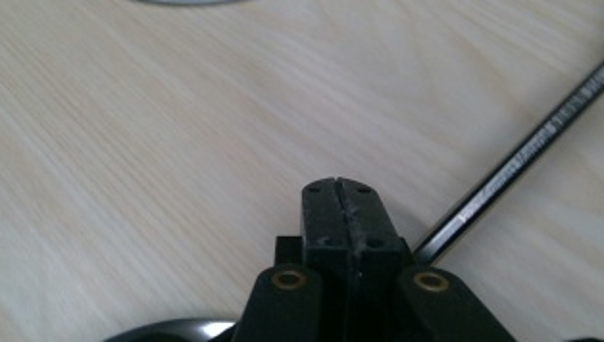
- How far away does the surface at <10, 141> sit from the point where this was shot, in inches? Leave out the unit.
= 5.4
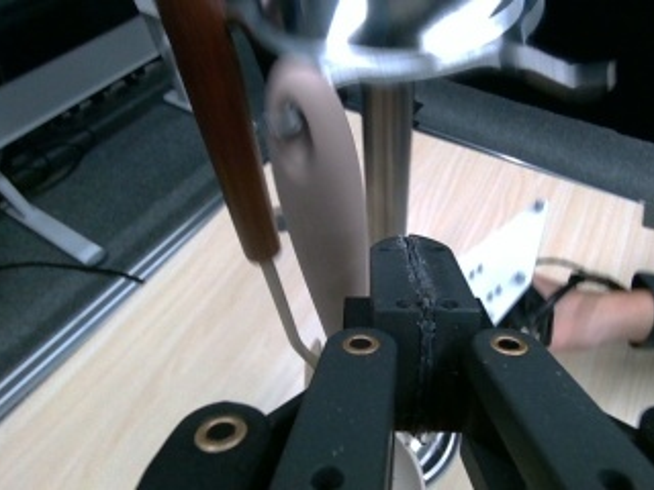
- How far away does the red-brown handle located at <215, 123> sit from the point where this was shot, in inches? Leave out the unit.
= 4.6
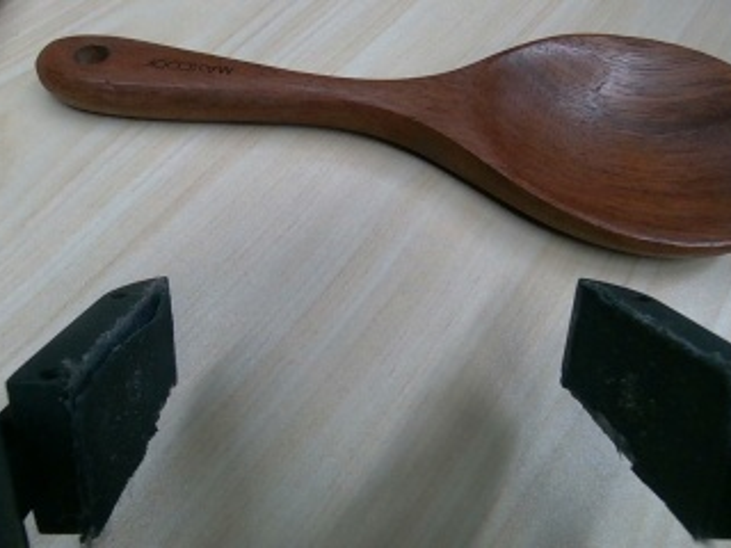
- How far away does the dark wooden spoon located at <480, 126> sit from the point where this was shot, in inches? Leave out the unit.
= 5.4
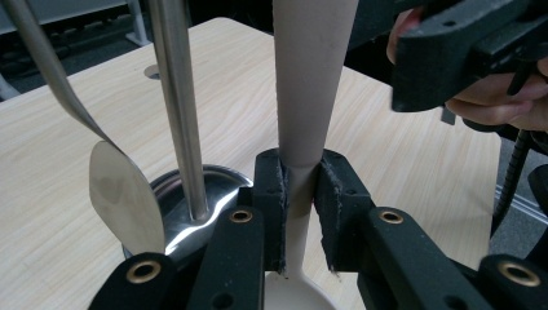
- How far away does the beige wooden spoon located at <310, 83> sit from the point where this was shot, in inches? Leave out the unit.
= 2.7
